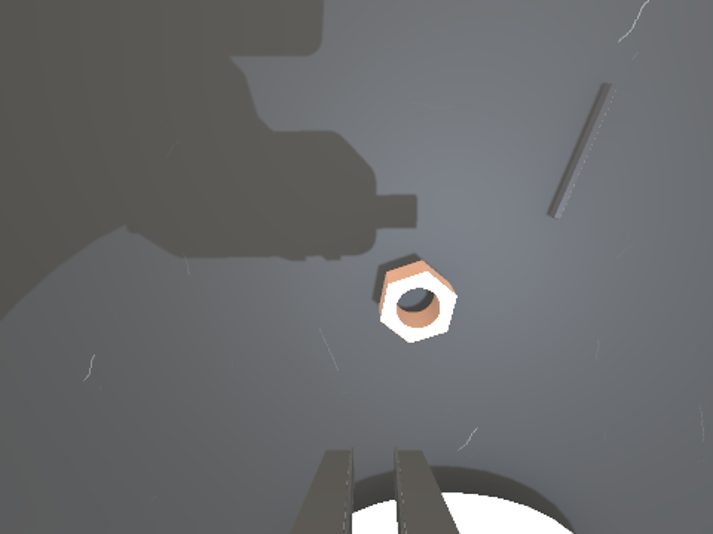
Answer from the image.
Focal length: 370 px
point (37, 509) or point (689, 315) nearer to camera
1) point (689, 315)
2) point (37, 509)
1) point (689, 315)
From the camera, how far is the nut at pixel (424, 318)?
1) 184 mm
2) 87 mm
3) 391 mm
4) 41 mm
1) 184 mm
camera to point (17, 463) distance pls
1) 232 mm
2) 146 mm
1) 232 mm
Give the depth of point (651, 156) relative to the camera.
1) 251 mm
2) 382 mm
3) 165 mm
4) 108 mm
3) 165 mm
